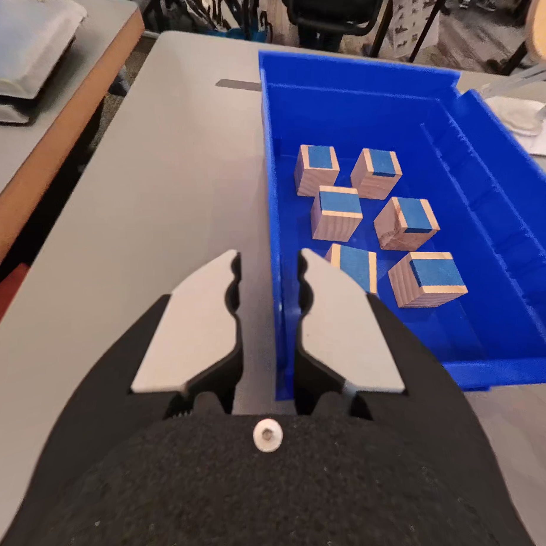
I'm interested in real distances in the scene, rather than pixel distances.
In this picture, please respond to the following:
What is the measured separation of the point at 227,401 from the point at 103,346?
10.7 cm

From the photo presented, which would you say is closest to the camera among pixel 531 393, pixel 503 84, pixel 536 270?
pixel 536 270

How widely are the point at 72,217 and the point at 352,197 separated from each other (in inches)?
11.02

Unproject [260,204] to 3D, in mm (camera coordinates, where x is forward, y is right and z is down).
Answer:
(271, -14, -79)

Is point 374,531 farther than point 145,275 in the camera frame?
No

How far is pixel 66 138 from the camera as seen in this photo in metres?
0.274

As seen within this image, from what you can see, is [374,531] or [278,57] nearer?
[374,531]

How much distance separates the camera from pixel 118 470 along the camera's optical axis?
4.5 centimetres

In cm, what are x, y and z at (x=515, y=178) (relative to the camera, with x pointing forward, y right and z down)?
(19.3, 19.6, -7.7)

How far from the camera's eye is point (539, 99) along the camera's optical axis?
1.550ft

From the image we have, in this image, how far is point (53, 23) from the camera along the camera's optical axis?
288 mm

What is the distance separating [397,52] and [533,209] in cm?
247.4

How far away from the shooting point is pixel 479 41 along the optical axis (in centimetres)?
257.9

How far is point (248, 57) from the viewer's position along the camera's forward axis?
1.410 feet

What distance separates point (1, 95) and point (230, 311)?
381 millimetres

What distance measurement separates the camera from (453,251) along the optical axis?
9.52 inches

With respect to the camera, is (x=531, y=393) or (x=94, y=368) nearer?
(x=94, y=368)

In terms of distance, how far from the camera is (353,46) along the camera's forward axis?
2.190 meters

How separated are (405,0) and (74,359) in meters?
2.656

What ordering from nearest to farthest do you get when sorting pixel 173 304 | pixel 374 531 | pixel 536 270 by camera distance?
pixel 374 531 < pixel 173 304 < pixel 536 270

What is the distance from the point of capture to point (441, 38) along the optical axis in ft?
8.244

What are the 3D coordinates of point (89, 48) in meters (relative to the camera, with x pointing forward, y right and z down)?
(0.335, -0.264, -0.323)

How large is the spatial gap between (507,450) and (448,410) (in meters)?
0.212
